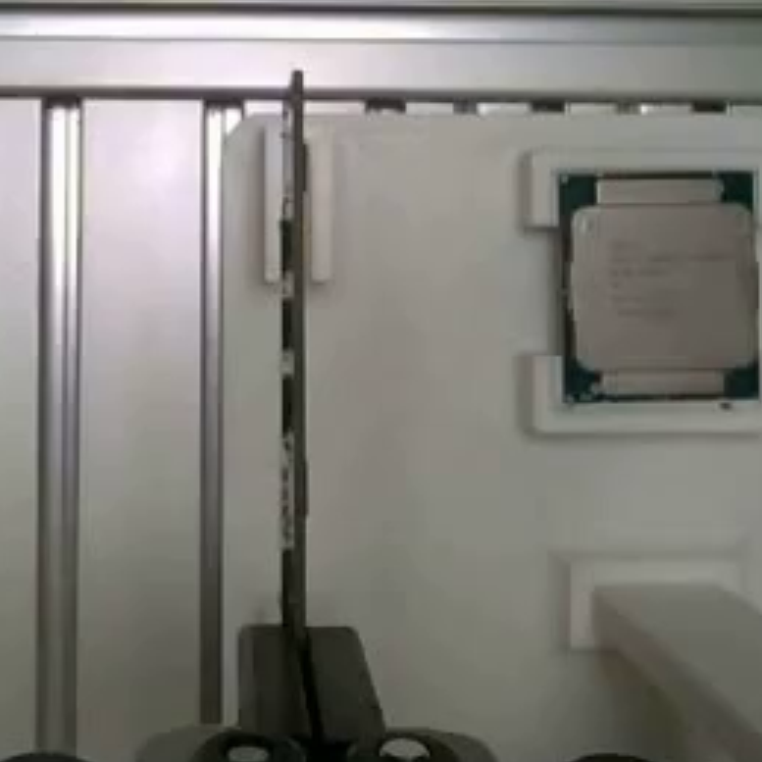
How broad is the square silver CPU chip in cm?
4.3 centimeters
